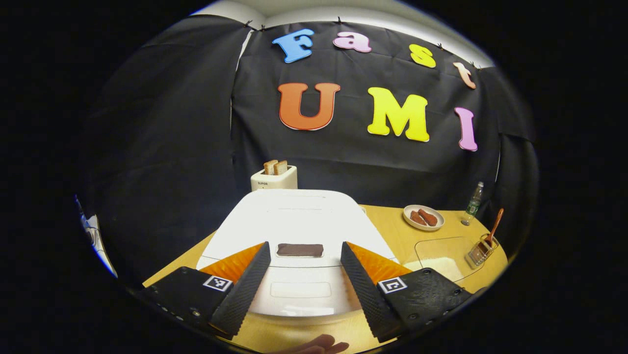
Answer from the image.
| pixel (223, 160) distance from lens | 73 centimeters |
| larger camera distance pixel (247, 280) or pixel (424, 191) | pixel (424, 191) |
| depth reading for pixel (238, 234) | 18 centimeters |
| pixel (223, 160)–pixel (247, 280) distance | 80 centimeters |
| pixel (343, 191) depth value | 79 centimeters |
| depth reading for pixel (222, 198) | 75 centimeters |
